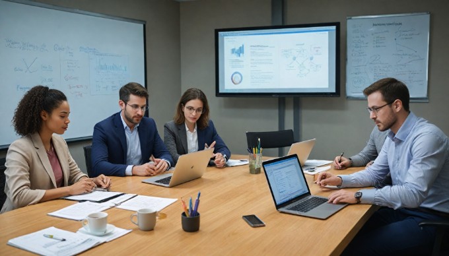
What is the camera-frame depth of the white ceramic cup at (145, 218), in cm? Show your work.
Opposite edges: (130, 219), (156, 219)
Physical size parallel to the image plane ≈ 10.8 cm
Size in pixels = 156 - 130 = 26 px
Focal length ≈ 420 px
Distance = focal length × physical size / size in pixels = 420 × 10.8 / 26 = 174.5 cm
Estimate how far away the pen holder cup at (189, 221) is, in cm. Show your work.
Opposite edges: (184, 212), (184, 231)
Physical size parallel to the image plane ≈ 7.6 cm
Size in pixels = 231 - 212 = 19 px
Distance = focal length × physical size / size in pixels = 420 × 7.6 / 19 = 168.0 cm
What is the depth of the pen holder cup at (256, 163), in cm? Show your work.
Opposite edges: (255, 153), (255, 174)
Physical size parallel to the image plane ≈ 14.4 cm
Size in pixels = 174 - 153 = 21 px
Distance = focal length × physical size / size in pixels = 420 × 14.4 / 21 = 288.0 cm
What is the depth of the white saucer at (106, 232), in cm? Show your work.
Opposite edges: (77, 232), (115, 228)
Physical size parallel to the image plane ≈ 15.3 cm
Size in pixels = √((115 - 77)² + (232 - 228)²) = 38 px
Distance = focal length × physical size / size in pixels = 420 × 15.3 / 38 = 169.1 cm
